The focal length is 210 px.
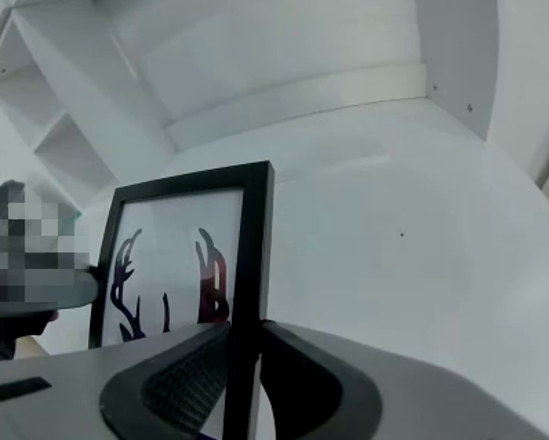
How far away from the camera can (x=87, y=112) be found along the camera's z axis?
29.6 cm

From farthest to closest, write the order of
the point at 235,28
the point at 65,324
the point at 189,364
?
the point at 235,28 > the point at 65,324 > the point at 189,364

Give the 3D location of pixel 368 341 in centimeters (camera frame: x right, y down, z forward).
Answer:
(7.4, 9.2, 14.3)

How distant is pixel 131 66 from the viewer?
400 millimetres

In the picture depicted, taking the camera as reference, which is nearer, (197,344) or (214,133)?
(197,344)

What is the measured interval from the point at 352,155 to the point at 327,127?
0.419 ft

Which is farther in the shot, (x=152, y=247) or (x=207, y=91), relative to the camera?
(x=207, y=91)

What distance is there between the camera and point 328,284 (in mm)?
183

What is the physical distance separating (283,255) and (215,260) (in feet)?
0.353

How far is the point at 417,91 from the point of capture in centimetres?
40.6

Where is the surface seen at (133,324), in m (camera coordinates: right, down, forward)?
(-0.098, 0.076, 0.118)

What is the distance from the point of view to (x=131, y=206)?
142mm

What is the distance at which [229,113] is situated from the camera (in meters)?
0.501

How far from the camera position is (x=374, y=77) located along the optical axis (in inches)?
16.08

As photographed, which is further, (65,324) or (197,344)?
(65,324)

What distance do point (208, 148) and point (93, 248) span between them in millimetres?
369

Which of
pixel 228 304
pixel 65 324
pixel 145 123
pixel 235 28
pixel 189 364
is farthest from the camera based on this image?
pixel 145 123

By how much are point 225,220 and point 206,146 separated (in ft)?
1.545

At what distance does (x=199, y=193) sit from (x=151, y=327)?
9.8cm

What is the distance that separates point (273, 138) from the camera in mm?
433

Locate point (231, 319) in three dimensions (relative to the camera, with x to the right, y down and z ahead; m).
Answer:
(-0.024, 0.057, 0.110)

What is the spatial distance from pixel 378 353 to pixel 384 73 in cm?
54.9

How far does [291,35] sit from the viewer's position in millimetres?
372
